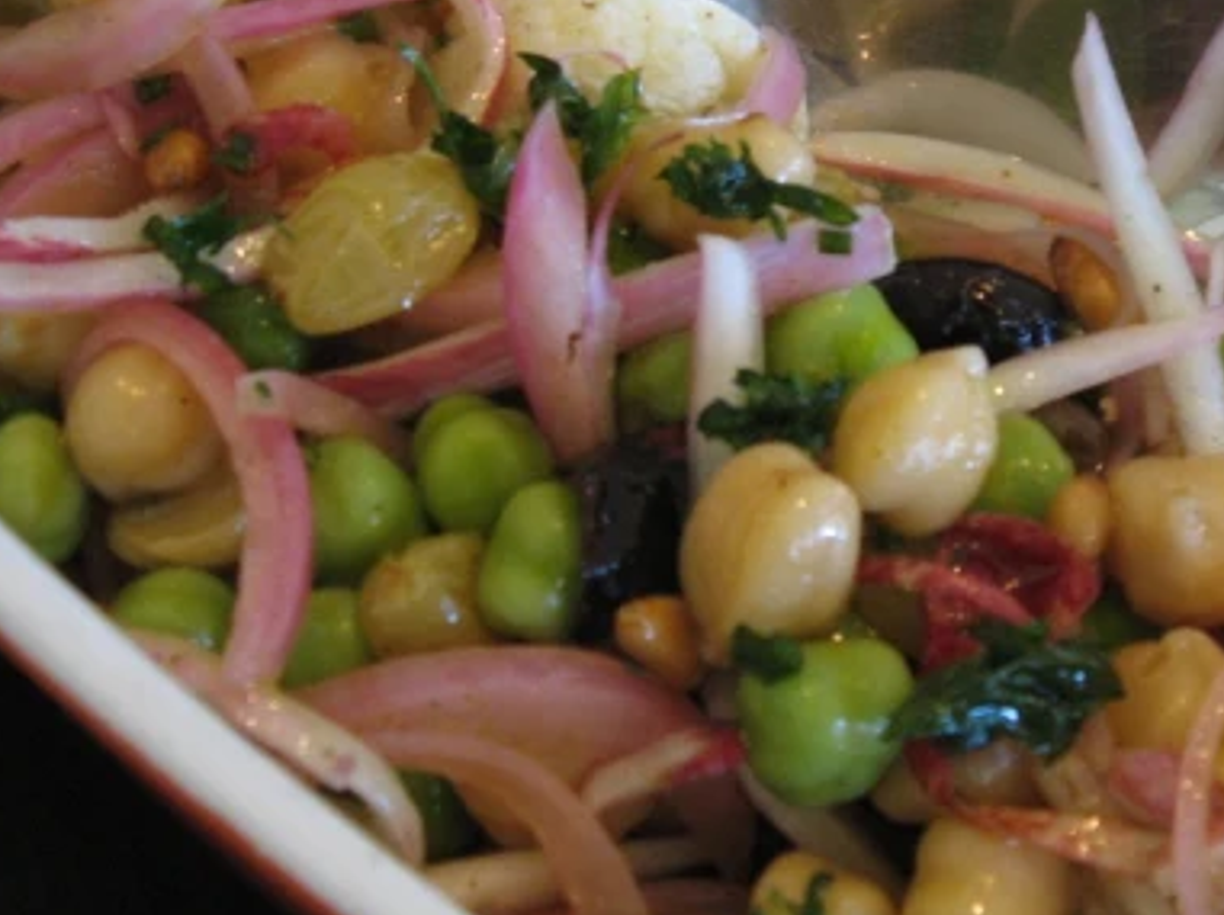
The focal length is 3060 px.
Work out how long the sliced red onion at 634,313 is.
About 36 millimeters
